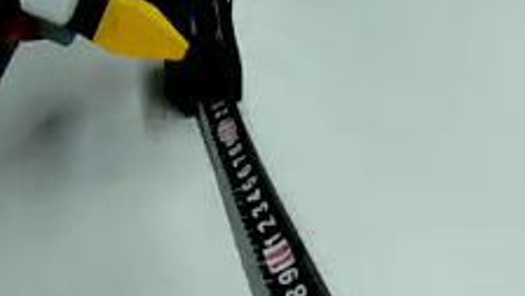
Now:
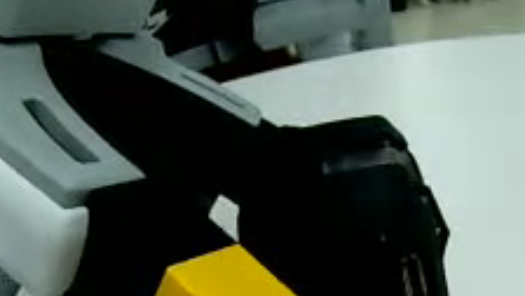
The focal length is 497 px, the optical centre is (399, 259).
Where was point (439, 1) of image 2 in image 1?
out of view
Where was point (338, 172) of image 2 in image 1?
out of view
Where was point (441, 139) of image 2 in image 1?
out of view
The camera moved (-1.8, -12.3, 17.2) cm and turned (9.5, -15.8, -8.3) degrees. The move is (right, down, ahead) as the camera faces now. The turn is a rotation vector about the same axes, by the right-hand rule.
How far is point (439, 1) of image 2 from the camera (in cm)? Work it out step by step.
In image 1: out of view, so can't triangulate
Estimated depth ≈ 386.2 cm
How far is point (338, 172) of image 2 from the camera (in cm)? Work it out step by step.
In image 1: out of view, so can't triangulate
Estimated depth ≈ 12.0 cm
